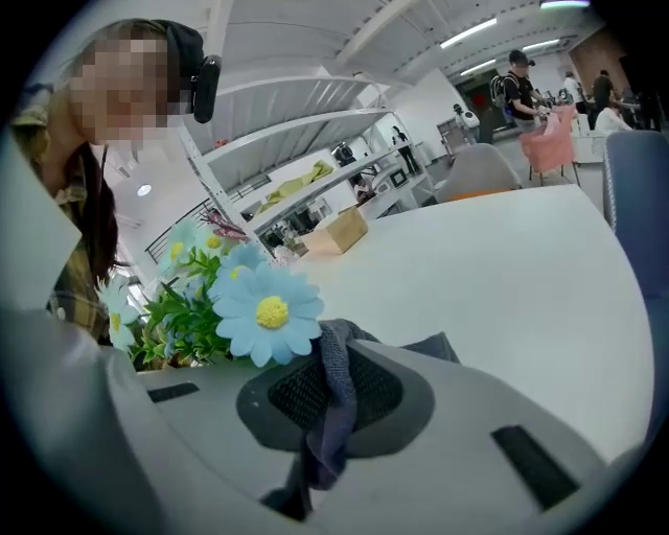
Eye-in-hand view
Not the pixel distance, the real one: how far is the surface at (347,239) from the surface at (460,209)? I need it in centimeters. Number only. 27
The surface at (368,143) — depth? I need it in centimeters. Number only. 185
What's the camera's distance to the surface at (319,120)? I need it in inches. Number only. 34
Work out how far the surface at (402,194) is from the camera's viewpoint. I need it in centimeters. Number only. 135
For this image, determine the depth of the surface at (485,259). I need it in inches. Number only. 6
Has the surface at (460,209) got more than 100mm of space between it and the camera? Yep.
